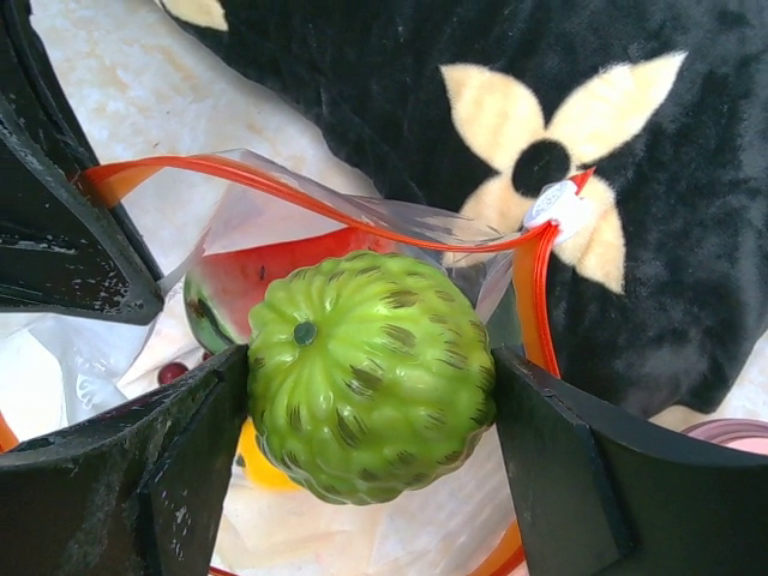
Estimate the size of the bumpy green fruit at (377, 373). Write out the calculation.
True span: about 6.9 cm
Opposite edges: (250, 406), (488, 346)
Span in the image = sqrt((488 - 250)^2 + (406 - 346)^2) = 245 px
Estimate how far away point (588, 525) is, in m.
0.08
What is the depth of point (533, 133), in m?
0.26
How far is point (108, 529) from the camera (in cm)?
6.9
